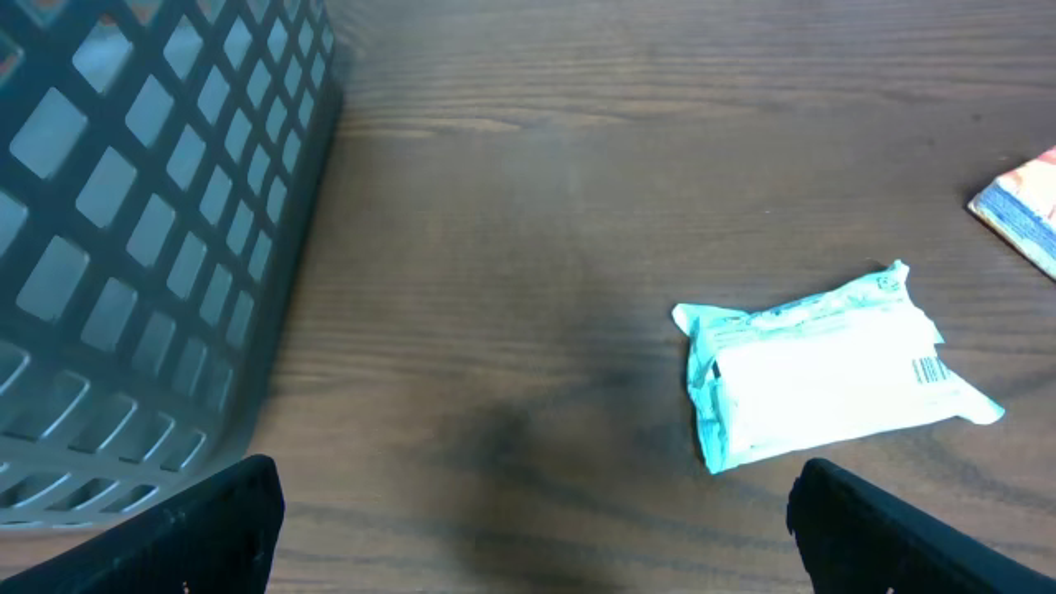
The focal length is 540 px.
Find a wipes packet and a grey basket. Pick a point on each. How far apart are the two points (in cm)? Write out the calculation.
Wipes packet: at (815, 372), depth ≈ 23.9 cm
Grey basket: at (170, 96), depth ≈ 19.9 cm
Offset in the image plane ≈ 28.4 cm
Depth offset = 23.9 - 19.9 = 4.0 cm
Total distance = √(offset in the image plane² + depth offset²) = √(28.4² + 4.0²) = 28.7 cm
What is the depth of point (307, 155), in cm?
32.9
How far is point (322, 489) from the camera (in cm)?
26.0
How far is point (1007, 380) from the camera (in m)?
0.250
